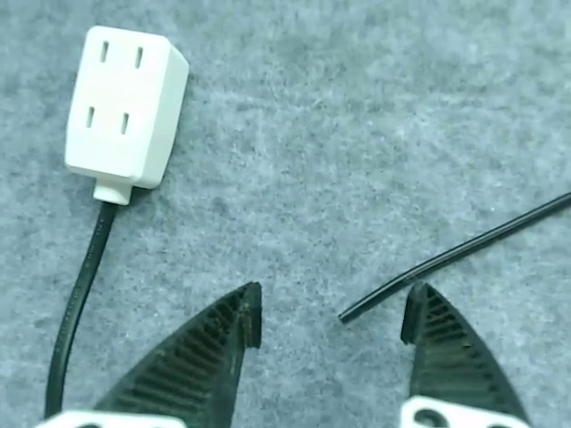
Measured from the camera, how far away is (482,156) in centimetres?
13.1

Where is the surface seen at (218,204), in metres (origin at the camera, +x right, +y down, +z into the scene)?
(-0.027, -0.003, 0.138)

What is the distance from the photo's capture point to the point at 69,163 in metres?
0.135

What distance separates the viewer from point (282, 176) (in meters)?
0.137

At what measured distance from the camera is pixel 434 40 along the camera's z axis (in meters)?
0.136

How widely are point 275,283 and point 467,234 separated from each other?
64 millimetres

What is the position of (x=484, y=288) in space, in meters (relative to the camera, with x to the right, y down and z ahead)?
(0.059, 0.023, 0.128)

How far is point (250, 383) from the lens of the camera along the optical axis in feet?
0.435

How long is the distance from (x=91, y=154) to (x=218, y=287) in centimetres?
6.1

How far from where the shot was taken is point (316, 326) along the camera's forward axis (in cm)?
13.2

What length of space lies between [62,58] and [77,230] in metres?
0.063

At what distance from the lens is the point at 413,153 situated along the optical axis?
0.435 feet

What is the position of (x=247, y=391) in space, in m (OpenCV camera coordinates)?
(-0.016, 0.058, 0.132)

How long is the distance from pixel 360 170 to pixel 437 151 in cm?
2.6

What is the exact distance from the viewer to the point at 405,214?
5.19 inches

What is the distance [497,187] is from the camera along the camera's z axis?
0.130 meters

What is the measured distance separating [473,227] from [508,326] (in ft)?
0.107

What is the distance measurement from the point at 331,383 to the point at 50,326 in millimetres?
99
